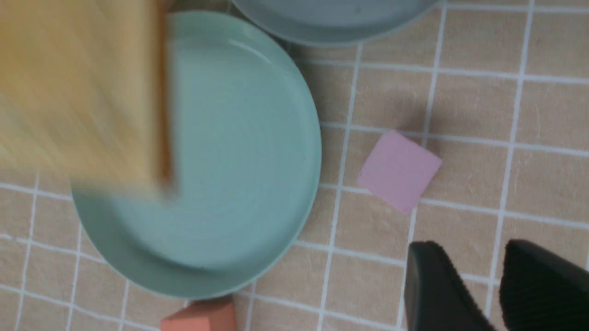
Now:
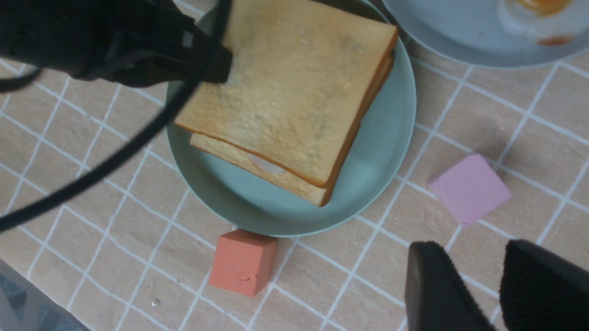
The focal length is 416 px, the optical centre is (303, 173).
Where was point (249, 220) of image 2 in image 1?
[195, 287]
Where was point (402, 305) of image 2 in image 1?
[387, 326]
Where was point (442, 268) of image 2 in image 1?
on the gripper
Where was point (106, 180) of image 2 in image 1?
[47, 299]
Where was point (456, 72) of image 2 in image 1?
[348, 56]
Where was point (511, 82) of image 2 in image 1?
[405, 46]
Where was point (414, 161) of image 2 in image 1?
[340, 163]
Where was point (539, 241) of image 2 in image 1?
[503, 201]
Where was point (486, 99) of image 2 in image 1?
[387, 72]
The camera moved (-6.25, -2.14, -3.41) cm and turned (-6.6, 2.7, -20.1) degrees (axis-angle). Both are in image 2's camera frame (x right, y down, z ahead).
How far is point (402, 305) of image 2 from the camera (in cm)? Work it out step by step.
Match in image 1: (387, 326)
Lens distortion: small
Without the rotation = (387, 326) rotated by (6.6, -2.7, 20.1) degrees = (317, 289)
Disparity in x = 317 − 402 = -85 px
Pixels from centre = 317 − 303 = 14 px
Depth = (focal length × move right − pixels from centre × move ahead) / disparity = (416 × (-6.25) − 14 × (-3.41)) / (-85) = (-2600 − (-47.74)) / (-85) = -2552.26 / (-85) = 30.0 cm
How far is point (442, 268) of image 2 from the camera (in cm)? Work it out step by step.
Match in image 1: it moves with the camera, so can't triangulate
Depth ≈ 9.6 cm
